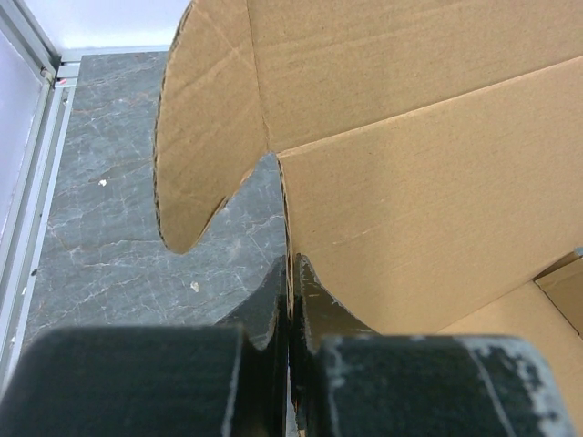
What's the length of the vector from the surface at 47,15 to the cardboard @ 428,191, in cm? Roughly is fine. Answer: I get 53 centimeters.
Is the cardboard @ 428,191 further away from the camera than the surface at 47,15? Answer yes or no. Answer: no
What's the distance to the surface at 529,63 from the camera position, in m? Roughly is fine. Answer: Maybe 0.14 meters.
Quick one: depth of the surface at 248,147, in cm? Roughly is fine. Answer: It's roughly 11 centimeters from the lens.
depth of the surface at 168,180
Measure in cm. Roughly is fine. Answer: About 10 centimeters.
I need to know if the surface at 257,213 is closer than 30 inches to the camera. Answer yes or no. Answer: yes
